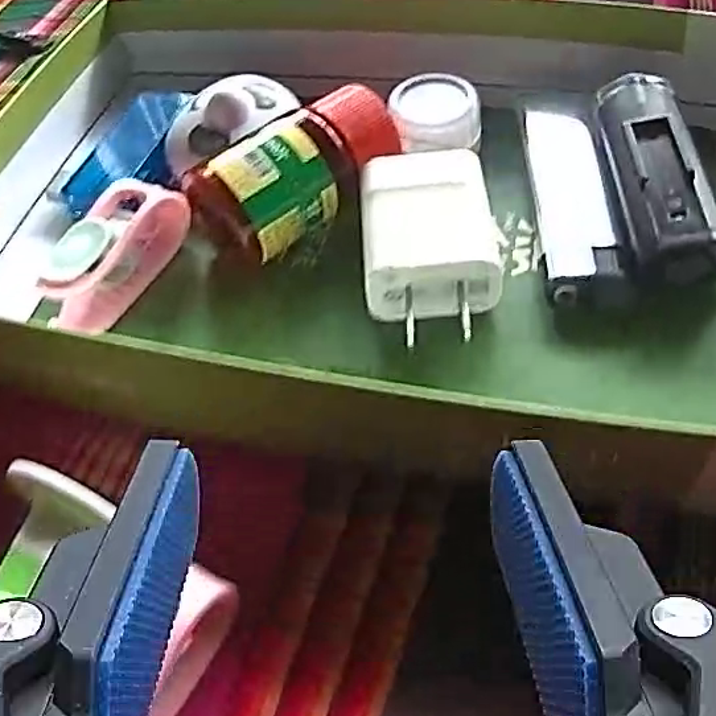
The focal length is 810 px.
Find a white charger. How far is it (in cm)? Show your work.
Pixel: (433, 251)
Edge pixels: (363, 252), (500, 244)
Size in the image = sqrt((500 - 363)^2 + (252 - 244)^2) = 137 px
True size ≈ 3.3 cm
Distance from the camera = focal length * true size / size in the image = 810 * 3.3 / 137 = 19.5 cm
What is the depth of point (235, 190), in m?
0.203
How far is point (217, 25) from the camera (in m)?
0.280
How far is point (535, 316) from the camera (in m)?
0.202
